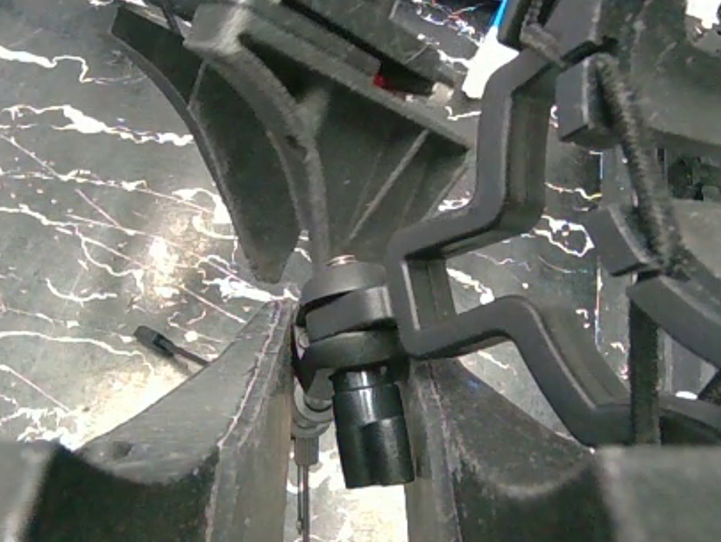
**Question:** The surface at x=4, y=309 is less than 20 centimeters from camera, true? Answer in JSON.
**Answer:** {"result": false}

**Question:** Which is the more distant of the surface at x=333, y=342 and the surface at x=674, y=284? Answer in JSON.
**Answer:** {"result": "surface at x=333, y=342"}

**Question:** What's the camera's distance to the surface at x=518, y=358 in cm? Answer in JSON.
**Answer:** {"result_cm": 44.9}

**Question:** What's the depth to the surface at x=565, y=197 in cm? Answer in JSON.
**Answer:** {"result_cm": 49.7}

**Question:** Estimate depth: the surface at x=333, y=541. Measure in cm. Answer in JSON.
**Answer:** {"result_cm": 38.8}

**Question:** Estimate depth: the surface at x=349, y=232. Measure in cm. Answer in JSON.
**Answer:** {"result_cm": 23.1}

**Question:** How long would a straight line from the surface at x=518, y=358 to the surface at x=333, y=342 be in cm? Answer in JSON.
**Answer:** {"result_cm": 33.8}

